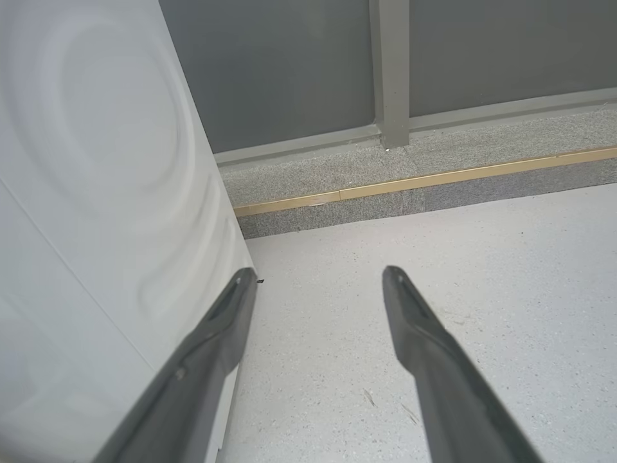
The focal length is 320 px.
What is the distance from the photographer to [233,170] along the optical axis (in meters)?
1.066

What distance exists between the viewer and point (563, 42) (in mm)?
909

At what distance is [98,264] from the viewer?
30.5 cm

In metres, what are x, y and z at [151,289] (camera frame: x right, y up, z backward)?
(-0.187, -0.070, -0.379)

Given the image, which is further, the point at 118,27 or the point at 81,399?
the point at 118,27

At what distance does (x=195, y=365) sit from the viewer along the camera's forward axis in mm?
75

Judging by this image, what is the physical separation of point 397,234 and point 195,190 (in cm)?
55.5

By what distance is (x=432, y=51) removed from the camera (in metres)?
0.930

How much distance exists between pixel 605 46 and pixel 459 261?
0.892 m

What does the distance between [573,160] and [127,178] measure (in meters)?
1.055

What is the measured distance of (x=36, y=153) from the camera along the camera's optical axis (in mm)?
254

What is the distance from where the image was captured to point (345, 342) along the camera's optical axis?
0.616 meters

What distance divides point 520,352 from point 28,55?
2.458 feet

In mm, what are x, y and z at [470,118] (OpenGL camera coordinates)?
(539, 377, -1025)

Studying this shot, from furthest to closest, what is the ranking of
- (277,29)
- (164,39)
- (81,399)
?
(277,29) > (164,39) > (81,399)

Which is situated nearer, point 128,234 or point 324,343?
point 128,234

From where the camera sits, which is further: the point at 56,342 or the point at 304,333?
the point at 304,333

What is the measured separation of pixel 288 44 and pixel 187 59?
29.9 cm

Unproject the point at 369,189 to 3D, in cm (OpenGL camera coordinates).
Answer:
(17.4, 11.9, -89.2)

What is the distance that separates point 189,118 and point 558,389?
2.416ft

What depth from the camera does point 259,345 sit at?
0.648 metres

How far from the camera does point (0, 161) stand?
225 mm

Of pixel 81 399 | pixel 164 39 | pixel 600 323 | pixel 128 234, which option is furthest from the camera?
pixel 600 323
